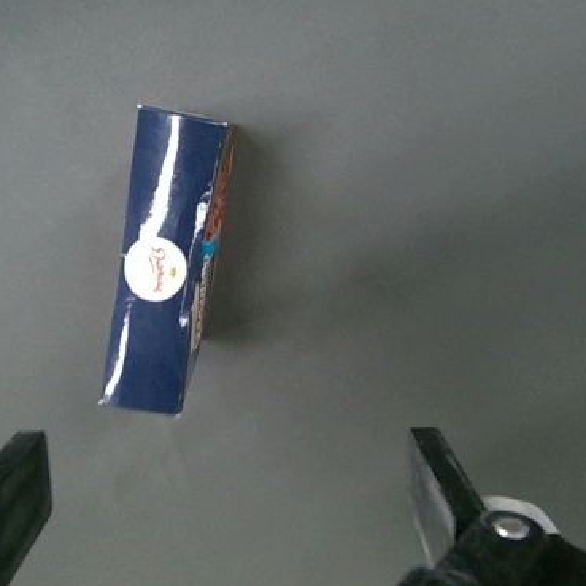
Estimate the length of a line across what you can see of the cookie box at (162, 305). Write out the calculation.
Physical size ≈ 14.6 cm
Edges: (149, 410), (187, 115)
Apparent size = √((187 − 149)² + (410 − 115)²) = 297 px
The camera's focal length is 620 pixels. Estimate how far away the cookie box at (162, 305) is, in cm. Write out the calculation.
Depth = focal length × physical size / apparent size = 620 × 14.6 / 297 = 30.5 cm
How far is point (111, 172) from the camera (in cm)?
39.7
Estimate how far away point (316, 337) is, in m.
0.415
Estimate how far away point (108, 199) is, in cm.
40.0
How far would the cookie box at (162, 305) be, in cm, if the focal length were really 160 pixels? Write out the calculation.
Depth = focal length × physical size / apparent size = 160 × 14.6 / 297 = 7.9 cm
